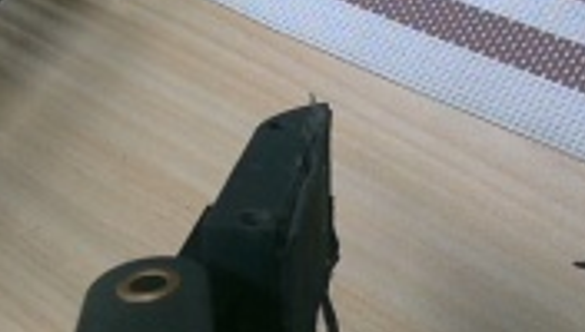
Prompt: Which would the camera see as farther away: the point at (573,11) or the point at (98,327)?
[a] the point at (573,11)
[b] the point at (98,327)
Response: a

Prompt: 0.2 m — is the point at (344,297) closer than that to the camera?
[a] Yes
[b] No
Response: a

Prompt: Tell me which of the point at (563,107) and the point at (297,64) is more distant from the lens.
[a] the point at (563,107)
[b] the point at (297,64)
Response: b

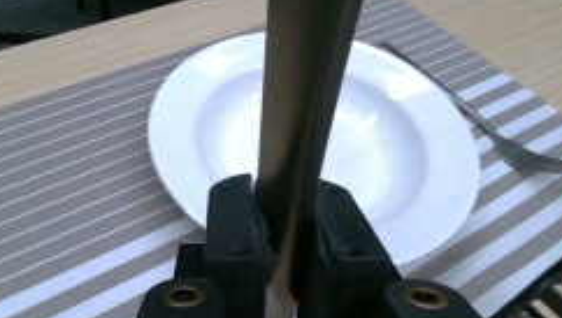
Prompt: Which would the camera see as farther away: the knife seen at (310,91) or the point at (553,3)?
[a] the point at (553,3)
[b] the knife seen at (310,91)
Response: a

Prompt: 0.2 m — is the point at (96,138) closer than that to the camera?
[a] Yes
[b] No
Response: b

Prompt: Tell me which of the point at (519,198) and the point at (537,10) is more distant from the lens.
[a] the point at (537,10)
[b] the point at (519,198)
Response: a

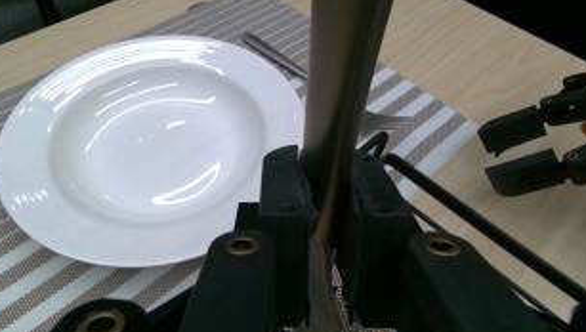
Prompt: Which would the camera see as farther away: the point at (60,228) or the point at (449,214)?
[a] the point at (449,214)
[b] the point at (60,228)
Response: a

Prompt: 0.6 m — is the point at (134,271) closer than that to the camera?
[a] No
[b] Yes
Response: b

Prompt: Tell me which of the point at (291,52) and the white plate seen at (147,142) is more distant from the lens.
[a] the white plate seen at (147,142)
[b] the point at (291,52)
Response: b

